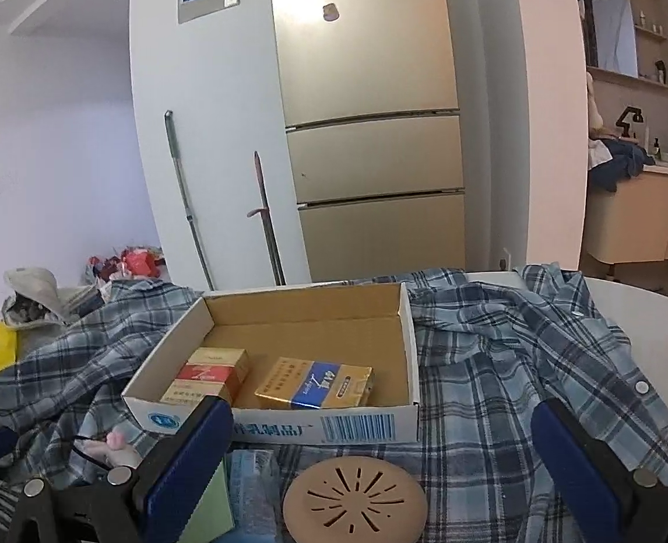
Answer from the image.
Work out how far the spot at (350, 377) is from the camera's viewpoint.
0.281m
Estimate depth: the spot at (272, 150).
1.561m
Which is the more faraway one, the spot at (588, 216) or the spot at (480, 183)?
the spot at (480, 183)
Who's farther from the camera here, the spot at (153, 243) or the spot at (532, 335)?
the spot at (153, 243)
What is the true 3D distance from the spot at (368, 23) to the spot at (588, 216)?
1.075m
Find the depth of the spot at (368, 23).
0.873m
